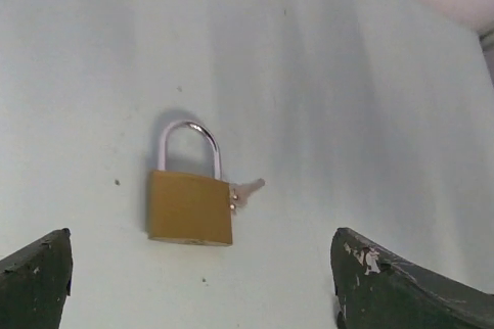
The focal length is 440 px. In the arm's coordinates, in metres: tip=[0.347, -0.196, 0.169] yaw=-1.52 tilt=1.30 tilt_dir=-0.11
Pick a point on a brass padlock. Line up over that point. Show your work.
Brass padlock: pixel (188, 196)
Going straight down, the gripper lands at: (74, 299)
Gap right in the image ≈ 0.070 m
Gap up in the image ≈ 0.077 m
Image right, in the arm's axes = (cos(yaw), sin(yaw)) = (cos(-1.52), sin(-1.52)) = (0.051, -0.999)
Image up, in the arm's axes = (-sin(yaw), cos(yaw)) = (0.999, 0.051)
Move = gap right · image right + gap up · image up = 0.070 · (0.051, -0.999) + 0.077 · (0.999, 0.051) = (0.080, -0.066) m
New position = tip + move = (0.347, -0.196) + (0.080, -0.066) = (0.427, -0.262) m
Length of the move = √(0.080² + (-0.066)²) = 0.104 m
Lined up already (within 0.02 m)? 0.104 ≥ 0.02, so no
